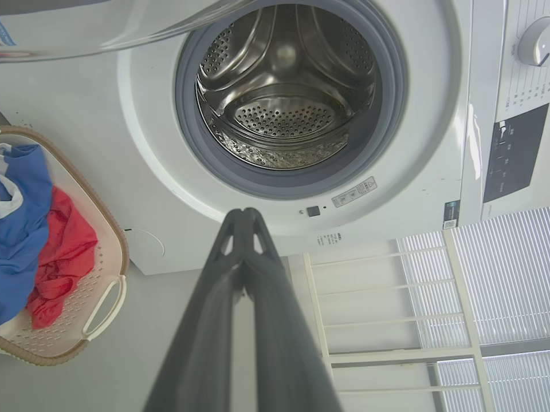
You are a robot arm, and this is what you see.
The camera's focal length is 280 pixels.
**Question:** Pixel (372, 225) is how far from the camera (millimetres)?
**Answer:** 544 millimetres or so.

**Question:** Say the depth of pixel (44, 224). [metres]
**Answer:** Roughly 0.399 metres.

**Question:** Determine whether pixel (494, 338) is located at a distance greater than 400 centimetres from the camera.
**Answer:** no

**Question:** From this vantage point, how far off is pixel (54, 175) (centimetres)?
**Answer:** Pixel (54, 175) sits about 41.2 centimetres away.

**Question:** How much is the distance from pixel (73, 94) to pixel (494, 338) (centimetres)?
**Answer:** roughly 243.5 centimetres

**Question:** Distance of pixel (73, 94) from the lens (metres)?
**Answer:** Roughly 0.397 metres.

